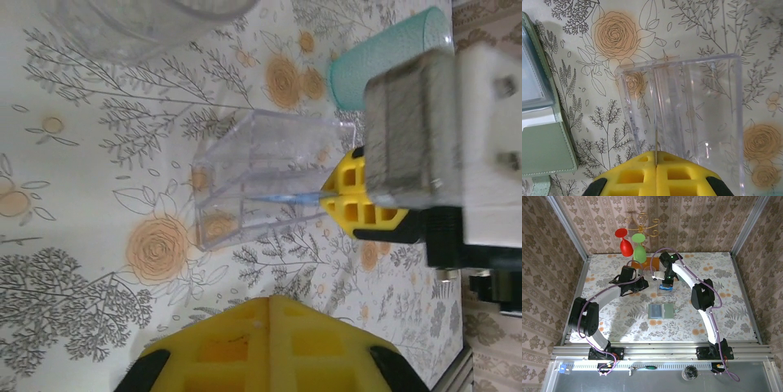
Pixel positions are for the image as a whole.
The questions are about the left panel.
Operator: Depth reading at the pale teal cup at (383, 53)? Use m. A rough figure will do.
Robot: 0.26
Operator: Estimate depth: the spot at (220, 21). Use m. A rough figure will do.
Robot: 0.12
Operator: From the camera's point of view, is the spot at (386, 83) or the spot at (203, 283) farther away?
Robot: spot at (203, 283)
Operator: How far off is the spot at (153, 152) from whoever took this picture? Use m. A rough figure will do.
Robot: 0.20
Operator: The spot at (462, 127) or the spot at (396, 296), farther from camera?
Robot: spot at (396, 296)
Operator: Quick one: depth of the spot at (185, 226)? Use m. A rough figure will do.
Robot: 0.21
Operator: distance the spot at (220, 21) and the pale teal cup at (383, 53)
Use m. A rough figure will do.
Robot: 0.19
